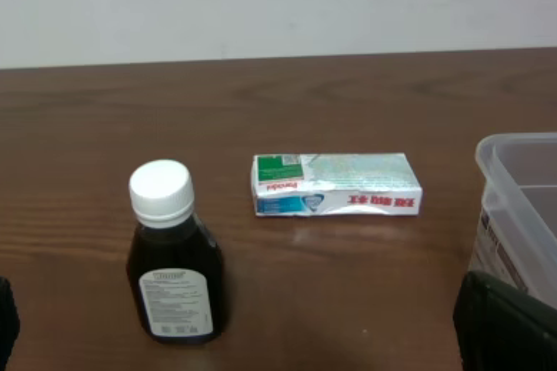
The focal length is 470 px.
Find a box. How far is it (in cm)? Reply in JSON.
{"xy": [309, 184], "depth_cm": 33.5}
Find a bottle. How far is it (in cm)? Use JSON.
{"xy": [174, 263], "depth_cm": 23.3}
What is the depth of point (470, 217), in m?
0.337
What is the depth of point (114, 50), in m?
0.612
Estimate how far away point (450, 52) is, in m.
0.580
